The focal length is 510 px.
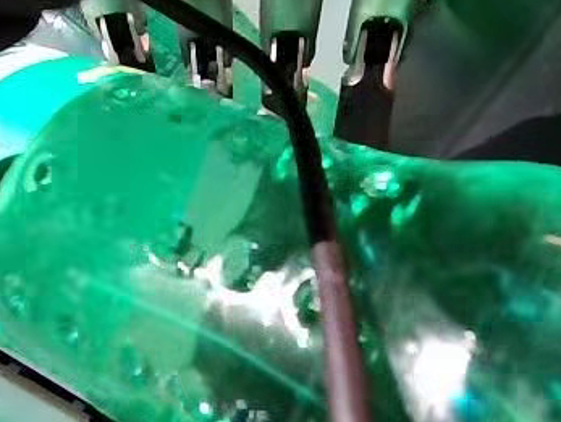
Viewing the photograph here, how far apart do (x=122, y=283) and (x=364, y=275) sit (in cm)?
4.3

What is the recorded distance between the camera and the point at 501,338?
76 millimetres

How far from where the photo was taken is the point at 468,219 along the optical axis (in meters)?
0.078

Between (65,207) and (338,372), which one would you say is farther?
(65,207)

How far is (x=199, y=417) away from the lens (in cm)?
8.5

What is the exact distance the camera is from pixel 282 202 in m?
0.092

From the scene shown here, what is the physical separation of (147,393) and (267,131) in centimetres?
5.4

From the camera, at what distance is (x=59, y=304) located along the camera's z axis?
95mm

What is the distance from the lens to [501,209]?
7.7 cm

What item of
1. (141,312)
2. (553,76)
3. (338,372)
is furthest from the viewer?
(553,76)

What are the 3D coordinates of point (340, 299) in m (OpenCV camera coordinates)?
(0.008, 0.012, 0.069)

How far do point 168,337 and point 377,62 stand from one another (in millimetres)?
99

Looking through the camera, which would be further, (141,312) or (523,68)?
(523,68)

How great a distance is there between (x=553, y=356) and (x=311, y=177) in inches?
1.59

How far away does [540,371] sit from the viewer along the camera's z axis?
0.238ft

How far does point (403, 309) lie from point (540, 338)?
0.68 inches

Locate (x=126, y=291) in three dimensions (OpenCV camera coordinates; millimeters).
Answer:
(-28, 15, 91)

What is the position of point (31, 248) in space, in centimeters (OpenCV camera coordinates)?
(-4.8, 0.7, 9.4)

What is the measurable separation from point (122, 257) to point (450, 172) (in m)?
0.058

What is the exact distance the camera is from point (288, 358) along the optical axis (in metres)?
0.078

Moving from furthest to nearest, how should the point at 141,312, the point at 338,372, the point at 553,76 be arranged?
the point at 553,76
the point at 141,312
the point at 338,372

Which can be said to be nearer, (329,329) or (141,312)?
(329,329)

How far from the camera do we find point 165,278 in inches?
3.55
